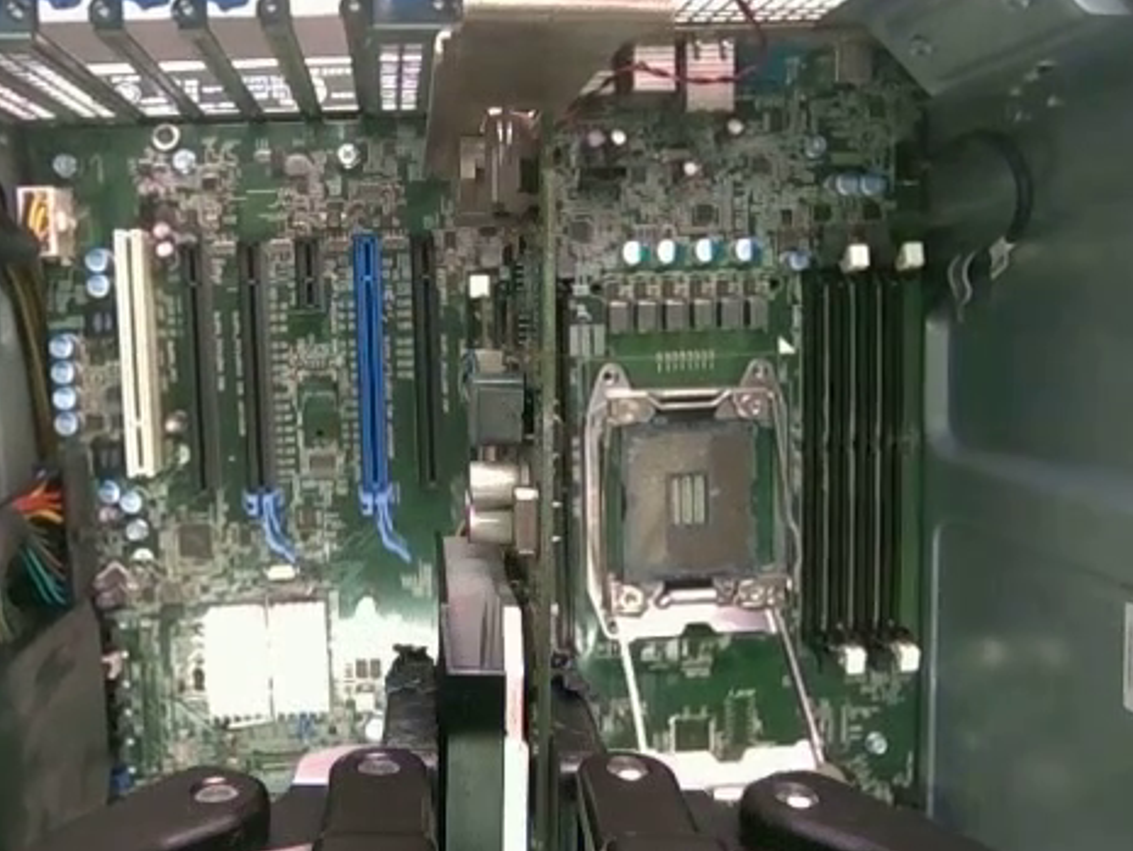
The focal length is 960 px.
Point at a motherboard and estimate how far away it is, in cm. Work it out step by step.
Location: (271, 296)
Edge pixels: (68, 440), (911, 421)
Size in the image = sqrt((911 - 68)^2 + (440 - 421)^2) = 843 px
Real size ≈ 31.0 cm
Distance = focal length * real size / size in the image = 960 * 31.0 / 843 = 35.3 cm
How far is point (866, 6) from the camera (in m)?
0.289
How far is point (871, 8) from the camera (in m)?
0.289
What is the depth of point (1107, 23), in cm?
22.4
